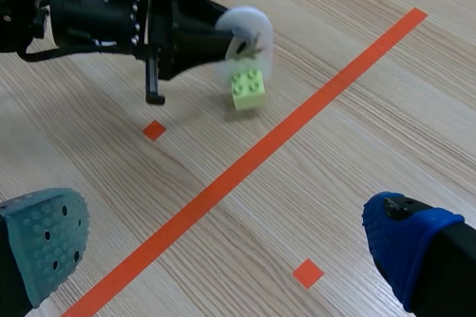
Input: Scanning this photo from bottom to top, which do you reach first, the white disc or the small green studded brick at (247, 83)?
A) the small green studded brick
B) the white disc
Output: A)
Input: Sorting the small green studded brick at (247, 83) and the white disc by pixel row counted from the top, smallest first, which ends up first in the list: the white disc or the small green studded brick at (247, 83)?
A) the white disc
B) the small green studded brick
Output: A)
